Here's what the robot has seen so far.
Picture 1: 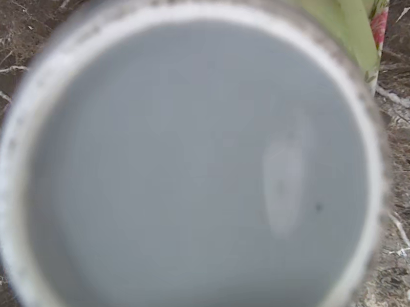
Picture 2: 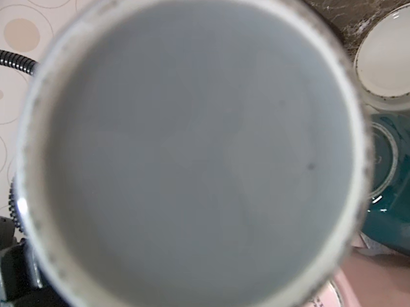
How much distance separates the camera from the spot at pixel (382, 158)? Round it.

18 centimetres

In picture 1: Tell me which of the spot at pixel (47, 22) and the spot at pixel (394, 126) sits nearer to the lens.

The spot at pixel (394, 126)

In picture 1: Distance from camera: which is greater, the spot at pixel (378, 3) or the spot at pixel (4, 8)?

The spot at pixel (4, 8)

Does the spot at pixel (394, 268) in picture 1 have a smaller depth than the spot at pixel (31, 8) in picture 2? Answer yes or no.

Yes

